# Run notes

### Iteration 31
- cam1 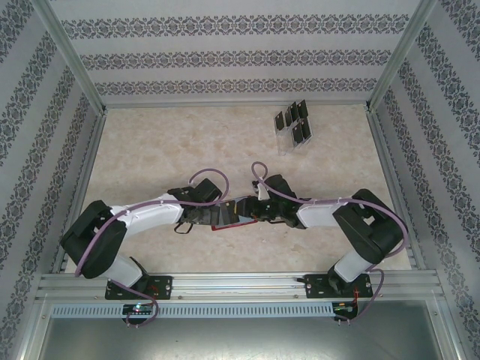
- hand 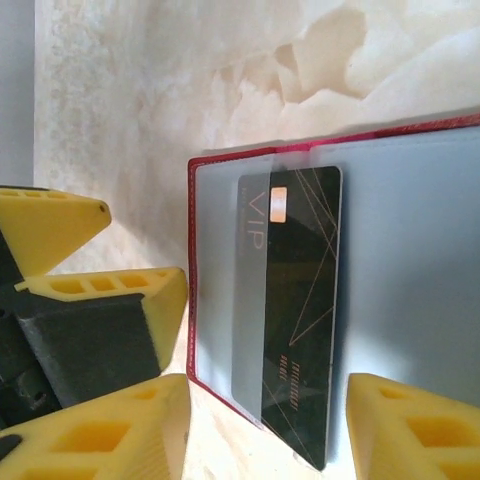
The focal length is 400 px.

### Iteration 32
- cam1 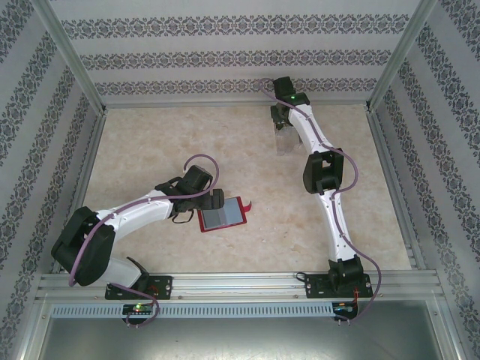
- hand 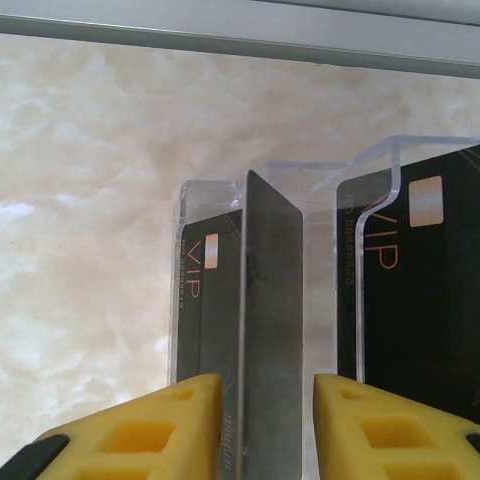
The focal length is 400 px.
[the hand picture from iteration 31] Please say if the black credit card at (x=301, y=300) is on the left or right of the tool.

Right.

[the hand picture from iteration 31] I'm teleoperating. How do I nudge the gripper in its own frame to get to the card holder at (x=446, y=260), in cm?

I'd say 4.2 centimetres to the right, 2.8 centimetres up and 1.3 centimetres forward.

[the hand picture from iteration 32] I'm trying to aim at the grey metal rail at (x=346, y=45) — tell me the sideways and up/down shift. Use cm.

Shift 3.8 centimetres to the right and 7.7 centimetres up.

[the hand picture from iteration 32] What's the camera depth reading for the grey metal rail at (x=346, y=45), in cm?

The depth is 18.7 centimetres.

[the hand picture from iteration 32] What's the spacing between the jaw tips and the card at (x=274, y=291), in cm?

2.4 centimetres in a straight line.

